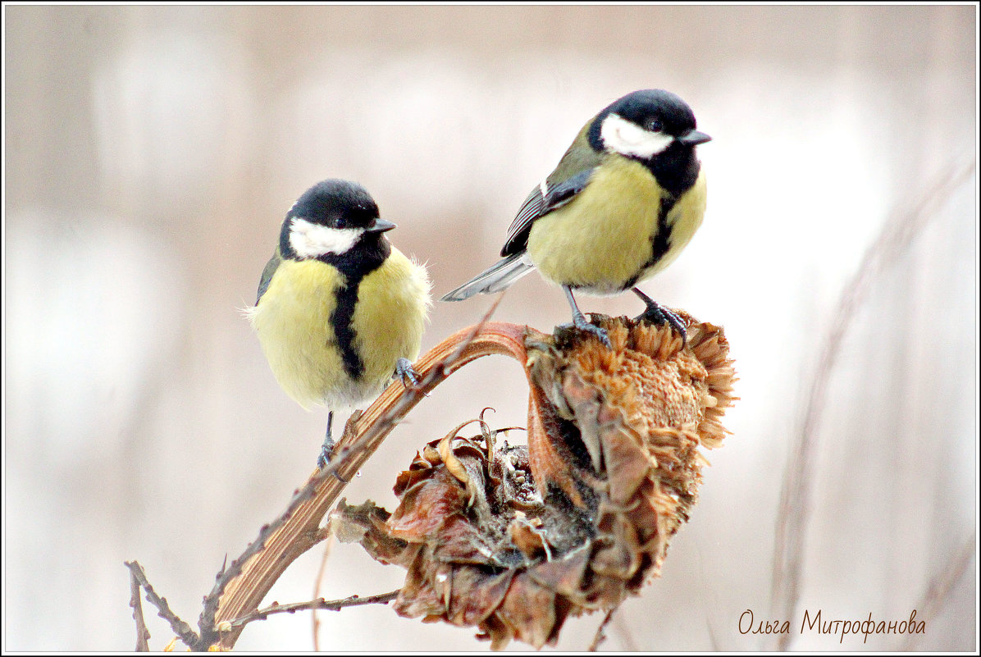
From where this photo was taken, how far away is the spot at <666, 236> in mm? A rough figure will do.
491 millimeters

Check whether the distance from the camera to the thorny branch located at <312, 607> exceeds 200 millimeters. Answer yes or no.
Yes

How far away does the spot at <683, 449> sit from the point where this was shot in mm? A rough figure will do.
339 millimeters

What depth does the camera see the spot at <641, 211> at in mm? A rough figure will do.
489 millimeters

